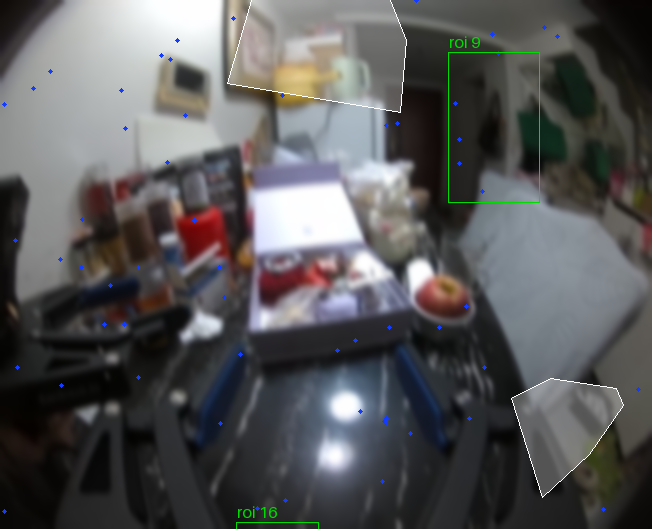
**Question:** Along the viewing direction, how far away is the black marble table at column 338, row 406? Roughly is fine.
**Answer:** about 260 mm

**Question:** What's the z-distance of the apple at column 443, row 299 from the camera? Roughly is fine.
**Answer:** about 298 mm

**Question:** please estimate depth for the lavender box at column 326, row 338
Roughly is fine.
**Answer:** about 319 mm

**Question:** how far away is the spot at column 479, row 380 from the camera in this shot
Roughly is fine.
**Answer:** about 266 mm

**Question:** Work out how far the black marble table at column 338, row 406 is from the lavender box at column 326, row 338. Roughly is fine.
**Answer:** about 92 mm

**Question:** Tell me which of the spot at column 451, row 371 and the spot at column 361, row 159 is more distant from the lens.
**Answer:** the spot at column 361, row 159

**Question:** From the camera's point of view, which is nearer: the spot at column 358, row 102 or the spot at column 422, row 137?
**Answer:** the spot at column 358, row 102

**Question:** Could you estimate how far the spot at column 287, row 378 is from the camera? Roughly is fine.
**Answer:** about 300 mm

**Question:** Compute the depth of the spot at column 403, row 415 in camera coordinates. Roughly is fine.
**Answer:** about 242 mm

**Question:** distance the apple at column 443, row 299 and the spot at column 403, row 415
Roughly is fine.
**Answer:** about 154 mm

